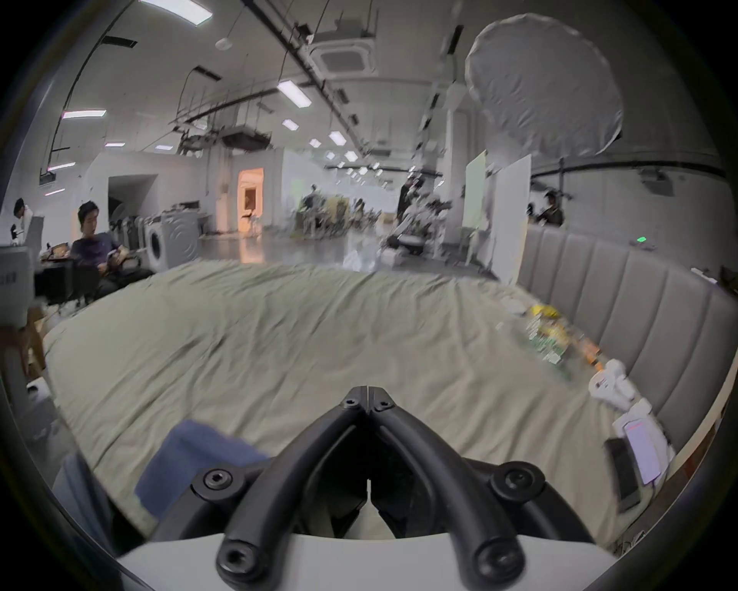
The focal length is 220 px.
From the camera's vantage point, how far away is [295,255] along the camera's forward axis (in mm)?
3793

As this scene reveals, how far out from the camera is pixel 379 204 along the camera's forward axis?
22.556ft

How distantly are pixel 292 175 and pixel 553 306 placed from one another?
25.538ft

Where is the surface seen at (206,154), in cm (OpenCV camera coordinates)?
(-547.2, -472.3, 493.2)

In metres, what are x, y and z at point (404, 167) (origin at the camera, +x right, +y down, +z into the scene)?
(1.224, -4.466, 6.717)

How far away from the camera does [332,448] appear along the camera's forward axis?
63 millimetres

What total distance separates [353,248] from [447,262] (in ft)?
6.295

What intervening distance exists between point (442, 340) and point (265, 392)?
402mm

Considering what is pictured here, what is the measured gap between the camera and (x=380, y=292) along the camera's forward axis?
77.8cm

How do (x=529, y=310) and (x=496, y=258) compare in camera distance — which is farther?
(x=496, y=258)

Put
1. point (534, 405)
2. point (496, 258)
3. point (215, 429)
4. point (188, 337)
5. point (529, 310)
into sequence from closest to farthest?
point (215, 429)
point (534, 405)
point (188, 337)
point (529, 310)
point (496, 258)

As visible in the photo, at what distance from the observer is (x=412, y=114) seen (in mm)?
5359

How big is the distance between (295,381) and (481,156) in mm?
4332

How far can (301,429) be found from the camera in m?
0.258

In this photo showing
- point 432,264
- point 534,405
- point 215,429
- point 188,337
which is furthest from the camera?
point 432,264

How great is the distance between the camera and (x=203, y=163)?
500.5 centimetres

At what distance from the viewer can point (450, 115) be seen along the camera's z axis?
171.54 inches

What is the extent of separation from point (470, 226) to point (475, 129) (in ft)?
11.739

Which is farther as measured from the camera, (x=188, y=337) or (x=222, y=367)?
(x=188, y=337)

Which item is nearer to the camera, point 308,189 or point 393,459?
point 393,459

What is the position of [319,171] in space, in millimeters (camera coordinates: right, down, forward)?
(-1683, -4247, 6548)

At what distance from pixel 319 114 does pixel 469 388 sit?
7.867m

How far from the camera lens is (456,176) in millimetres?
4912
